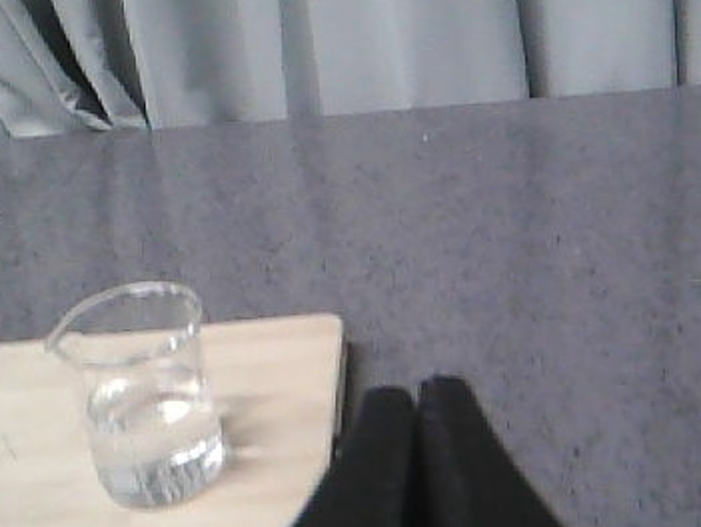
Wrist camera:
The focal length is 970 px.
Distance of the surface at (360, 442) from camera < 200 millimetres? Answer yes or no.
Answer:
Yes.
Report the depth value at the surface at (466, 104). [millimetres] Write numbers in words.
Answer:
Seven hundred twenty-nine millimetres.
Relative to the camera, is the surface at (122, 508) farther off than the surface at (222, 176)? Answer yes or no.
Answer:
No.
Estimate depth: the surface at (404, 438). [millimetres] Write numbers in words.
Answer:
Ninety-nine millimetres.
camera to the surface at (542, 20) longer than camera to the surface at (514, 290)? Answer yes or no.
Answer:
Yes.
The surface at (466, 104) and the surface at (122, 508): distance? [millimetres] Write numbers in words.
Answer:
Four hundred fifty-nine millimetres.
